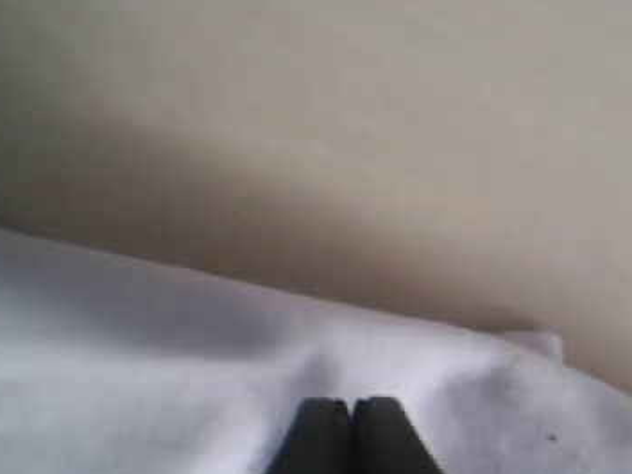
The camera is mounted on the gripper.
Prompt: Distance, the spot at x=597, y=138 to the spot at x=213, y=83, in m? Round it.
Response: That's roughly 0.07m.

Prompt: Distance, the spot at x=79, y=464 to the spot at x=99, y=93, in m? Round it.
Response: That's roughly 0.07m.

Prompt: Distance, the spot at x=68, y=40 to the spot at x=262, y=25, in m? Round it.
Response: That's roughly 0.04m.

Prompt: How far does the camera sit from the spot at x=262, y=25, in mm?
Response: Somewhere near 162mm.

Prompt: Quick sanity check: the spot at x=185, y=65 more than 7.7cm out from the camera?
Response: yes

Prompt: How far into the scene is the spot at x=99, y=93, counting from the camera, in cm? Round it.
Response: Roughly 17cm.

